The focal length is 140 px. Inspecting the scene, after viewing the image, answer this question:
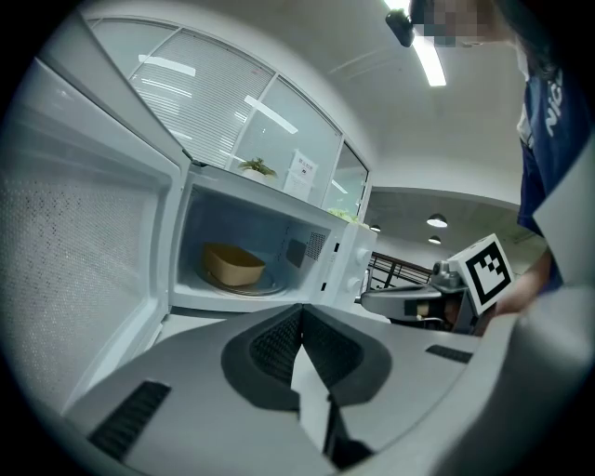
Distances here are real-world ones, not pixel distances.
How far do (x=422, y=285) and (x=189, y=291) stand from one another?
1.206ft

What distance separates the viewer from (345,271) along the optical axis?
12.45 inches

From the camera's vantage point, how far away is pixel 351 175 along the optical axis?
204.5 cm

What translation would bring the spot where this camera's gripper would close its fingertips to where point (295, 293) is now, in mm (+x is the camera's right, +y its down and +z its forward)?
(-18, 88, 228)

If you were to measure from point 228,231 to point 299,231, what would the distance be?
242 millimetres

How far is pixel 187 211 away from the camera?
180 millimetres

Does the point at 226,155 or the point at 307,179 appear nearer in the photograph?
the point at 226,155

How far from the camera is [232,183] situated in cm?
19.7

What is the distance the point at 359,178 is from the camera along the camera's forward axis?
2186 mm

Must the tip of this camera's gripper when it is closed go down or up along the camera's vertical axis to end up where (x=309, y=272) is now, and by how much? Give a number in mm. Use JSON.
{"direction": "down", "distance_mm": 36}

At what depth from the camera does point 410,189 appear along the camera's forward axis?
6.274 ft

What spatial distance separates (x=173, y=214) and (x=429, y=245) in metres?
5.505

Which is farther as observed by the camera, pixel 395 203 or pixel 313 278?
pixel 395 203

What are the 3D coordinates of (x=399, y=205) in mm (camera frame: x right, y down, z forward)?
(3207, -1008, 3889)

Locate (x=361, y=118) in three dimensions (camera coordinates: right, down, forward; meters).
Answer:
(1.003, -1.924, 1.757)

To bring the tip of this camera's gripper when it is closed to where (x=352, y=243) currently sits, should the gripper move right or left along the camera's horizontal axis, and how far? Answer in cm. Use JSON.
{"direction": "right", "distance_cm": 11.6}

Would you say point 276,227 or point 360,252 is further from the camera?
point 276,227

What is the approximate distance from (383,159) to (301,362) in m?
3.144

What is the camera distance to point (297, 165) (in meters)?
1.319

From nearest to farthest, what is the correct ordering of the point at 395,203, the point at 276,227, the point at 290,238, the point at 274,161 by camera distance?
the point at 290,238 → the point at 276,227 → the point at 274,161 → the point at 395,203

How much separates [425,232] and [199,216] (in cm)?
551.9

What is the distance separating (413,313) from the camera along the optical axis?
0.399 ft

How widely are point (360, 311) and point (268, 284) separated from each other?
32.3 cm

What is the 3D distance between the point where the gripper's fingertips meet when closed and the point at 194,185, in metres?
0.217

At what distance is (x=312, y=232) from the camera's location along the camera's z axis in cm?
37.4

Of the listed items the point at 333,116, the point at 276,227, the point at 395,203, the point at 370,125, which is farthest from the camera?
the point at 395,203

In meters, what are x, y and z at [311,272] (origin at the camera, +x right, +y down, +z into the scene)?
(0.032, 0.088, 0.338)
